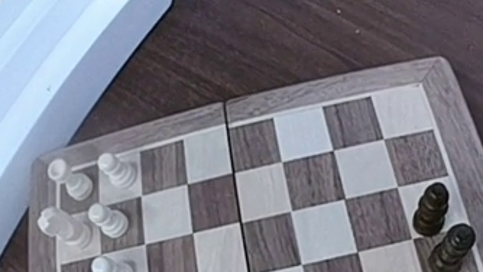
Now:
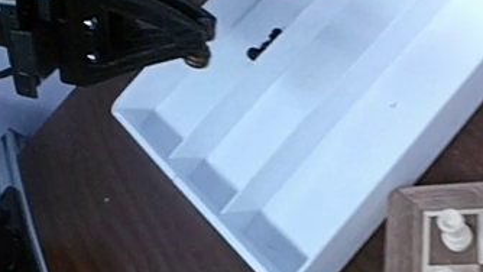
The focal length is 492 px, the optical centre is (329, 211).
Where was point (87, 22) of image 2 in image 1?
out of view
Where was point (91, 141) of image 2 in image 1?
out of view
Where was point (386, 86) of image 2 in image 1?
[45, 72]
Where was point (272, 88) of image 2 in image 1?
out of view
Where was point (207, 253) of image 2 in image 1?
out of view
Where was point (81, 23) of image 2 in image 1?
out of view
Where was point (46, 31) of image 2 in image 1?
out of view
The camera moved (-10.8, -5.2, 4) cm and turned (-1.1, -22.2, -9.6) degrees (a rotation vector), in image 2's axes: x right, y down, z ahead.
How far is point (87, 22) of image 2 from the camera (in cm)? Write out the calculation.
Match in image 1: out of view, so can't triangulate
Depth by eye ≈ 21.8 cm
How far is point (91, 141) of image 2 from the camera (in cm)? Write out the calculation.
Match in image 1: out of view, so can't triangulate
Depth by eye ≈ 48.6 cm
